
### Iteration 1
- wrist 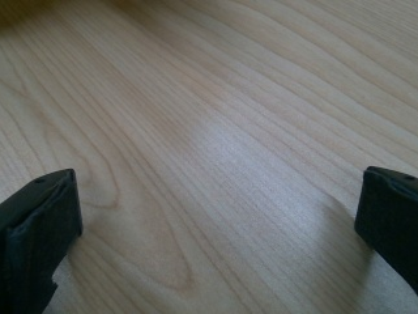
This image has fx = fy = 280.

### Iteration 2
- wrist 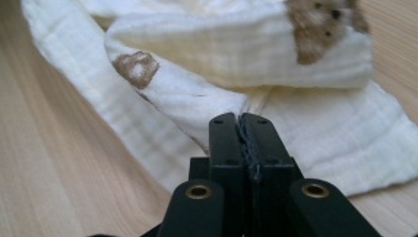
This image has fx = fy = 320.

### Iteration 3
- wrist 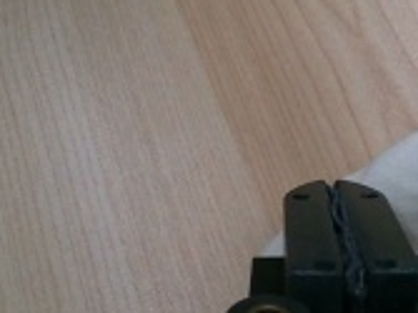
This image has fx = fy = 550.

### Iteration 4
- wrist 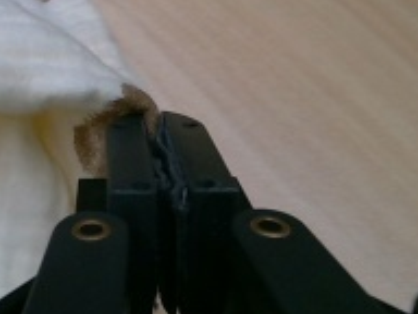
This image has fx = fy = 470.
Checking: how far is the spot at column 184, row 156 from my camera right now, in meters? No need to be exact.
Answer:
~0.09 metres
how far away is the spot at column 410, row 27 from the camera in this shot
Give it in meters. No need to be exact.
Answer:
~0.21 metres
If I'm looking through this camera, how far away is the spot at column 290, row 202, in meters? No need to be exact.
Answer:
~0.17 metres
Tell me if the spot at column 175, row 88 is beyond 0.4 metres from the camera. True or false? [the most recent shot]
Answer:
false
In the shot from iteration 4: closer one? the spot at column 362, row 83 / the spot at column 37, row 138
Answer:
the spot at column 37, row 138
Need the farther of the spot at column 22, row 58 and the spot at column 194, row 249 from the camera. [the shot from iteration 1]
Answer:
the spot at column 22, row 58
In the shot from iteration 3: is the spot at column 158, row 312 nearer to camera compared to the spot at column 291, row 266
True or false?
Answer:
false
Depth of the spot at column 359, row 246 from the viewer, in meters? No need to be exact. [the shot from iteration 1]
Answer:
~0.10 metres
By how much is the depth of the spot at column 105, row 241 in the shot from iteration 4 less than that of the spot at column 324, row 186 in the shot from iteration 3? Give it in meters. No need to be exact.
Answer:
0.04 metres
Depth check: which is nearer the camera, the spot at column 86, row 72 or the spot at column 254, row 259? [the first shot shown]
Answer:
the spot at column 254, row 259
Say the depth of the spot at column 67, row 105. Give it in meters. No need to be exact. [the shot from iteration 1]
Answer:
~0.11 metres
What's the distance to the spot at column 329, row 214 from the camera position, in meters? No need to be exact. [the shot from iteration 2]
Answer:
~0.06 metres
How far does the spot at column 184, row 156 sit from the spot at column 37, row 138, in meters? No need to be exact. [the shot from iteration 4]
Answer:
~0.08 metres
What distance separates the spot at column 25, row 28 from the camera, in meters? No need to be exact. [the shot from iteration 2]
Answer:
~0.26 metres
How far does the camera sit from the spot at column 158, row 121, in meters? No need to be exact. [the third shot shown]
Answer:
~0.14 metres
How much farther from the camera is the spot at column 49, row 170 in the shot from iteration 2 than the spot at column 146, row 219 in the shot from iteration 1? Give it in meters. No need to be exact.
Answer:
0.08 metres
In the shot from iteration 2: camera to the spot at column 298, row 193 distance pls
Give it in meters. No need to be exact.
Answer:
~0.07 metres
